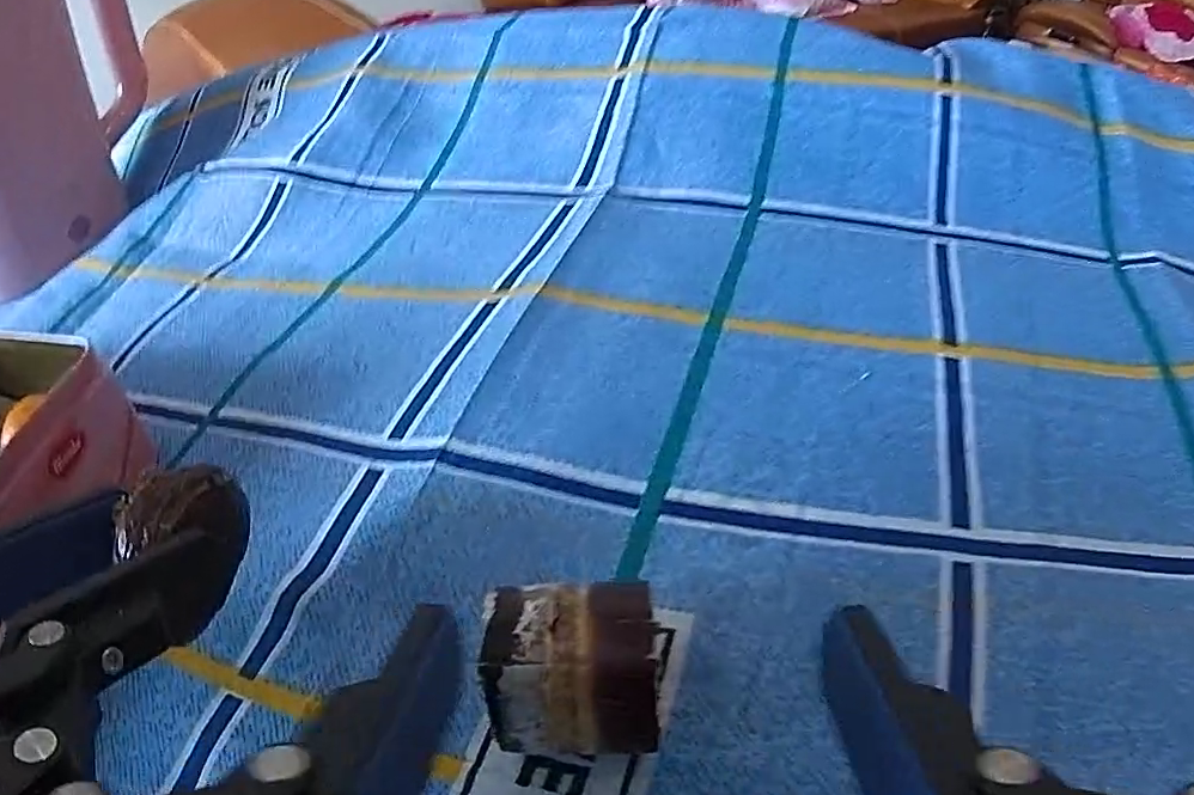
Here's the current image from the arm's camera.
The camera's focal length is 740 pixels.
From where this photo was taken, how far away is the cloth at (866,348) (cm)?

Somewhere near 22.2 centimetres.

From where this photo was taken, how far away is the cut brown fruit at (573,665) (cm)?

Somewhere near 11.7 centimetres.

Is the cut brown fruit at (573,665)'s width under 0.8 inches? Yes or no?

no

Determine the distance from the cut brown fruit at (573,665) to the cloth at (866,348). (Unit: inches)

Roughly 5.8 inches in a straight line.

